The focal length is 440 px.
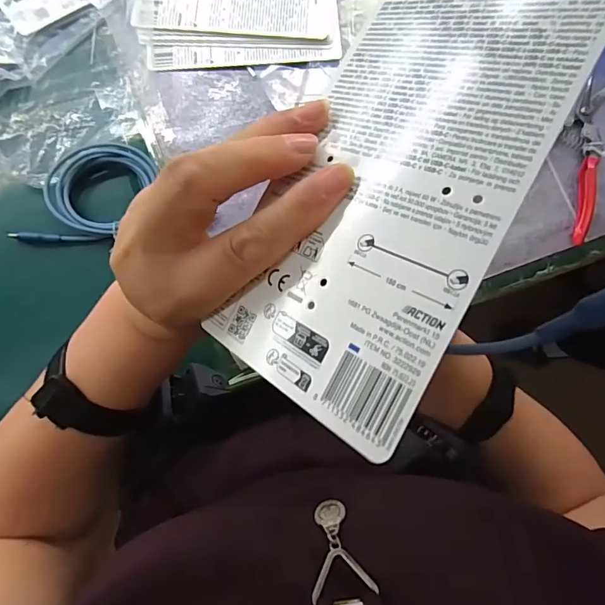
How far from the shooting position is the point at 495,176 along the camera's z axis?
0.426 ft

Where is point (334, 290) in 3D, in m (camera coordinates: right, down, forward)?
(0.012, -0.005, 0.152)

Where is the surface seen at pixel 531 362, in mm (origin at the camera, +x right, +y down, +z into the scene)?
(570, 144, 1067)

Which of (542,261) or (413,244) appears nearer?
(413,244)

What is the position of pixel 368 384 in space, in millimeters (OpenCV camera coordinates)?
(21, 24, 136)

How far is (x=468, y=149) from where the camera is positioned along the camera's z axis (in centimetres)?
13.8

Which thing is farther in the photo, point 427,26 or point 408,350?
point 427,26

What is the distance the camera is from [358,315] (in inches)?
5.68

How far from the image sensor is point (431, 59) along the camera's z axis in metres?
0.16

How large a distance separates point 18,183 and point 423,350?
1.307 feet

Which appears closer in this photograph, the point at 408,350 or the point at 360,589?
the point at 408,350

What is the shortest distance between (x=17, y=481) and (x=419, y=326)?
279 mm

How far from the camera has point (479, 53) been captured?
0.479 ft

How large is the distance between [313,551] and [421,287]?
0.17 metres

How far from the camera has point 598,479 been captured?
32.5 centimetres

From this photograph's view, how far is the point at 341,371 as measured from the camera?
14.3 cm

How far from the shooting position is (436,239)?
5.33 inches

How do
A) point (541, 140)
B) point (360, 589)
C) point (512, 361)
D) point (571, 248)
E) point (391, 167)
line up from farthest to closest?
1. point (512, 361)
2. point (571, 248)
3. point (360, 589)
4. point (391, 167)
5. point (541, 140)

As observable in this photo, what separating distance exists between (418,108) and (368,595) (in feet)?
0.71

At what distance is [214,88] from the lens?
1.304 ft

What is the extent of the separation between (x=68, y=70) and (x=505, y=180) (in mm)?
423

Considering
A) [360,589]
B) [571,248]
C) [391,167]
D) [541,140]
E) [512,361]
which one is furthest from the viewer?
[512,361]
